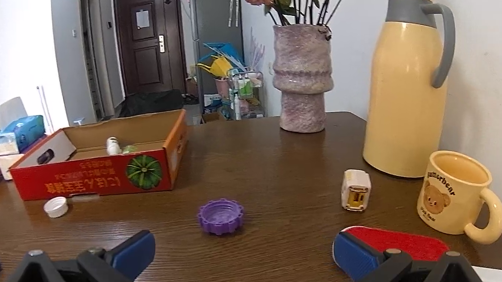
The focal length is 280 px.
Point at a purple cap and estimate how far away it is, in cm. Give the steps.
Position in the image: (221, 217)
Edge pixels: (198, 221), (243, 212)
Apparent span = √((243 − 198)² + (221 − 212)²) = 46 px
Real span ≈ 5.5 cm
Depth = focal length × real span / apparent span = 280 × 5.5 / 46 = 33.5 cm
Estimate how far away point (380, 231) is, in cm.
26.1
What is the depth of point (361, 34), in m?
0.718
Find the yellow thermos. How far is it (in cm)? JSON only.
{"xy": [406, 87], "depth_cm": 34.6}
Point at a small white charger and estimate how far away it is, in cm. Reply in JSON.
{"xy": [356, 190], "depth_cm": 32.7}
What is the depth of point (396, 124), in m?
0.379
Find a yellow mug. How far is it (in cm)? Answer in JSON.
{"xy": [458, 197], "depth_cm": 25.0}
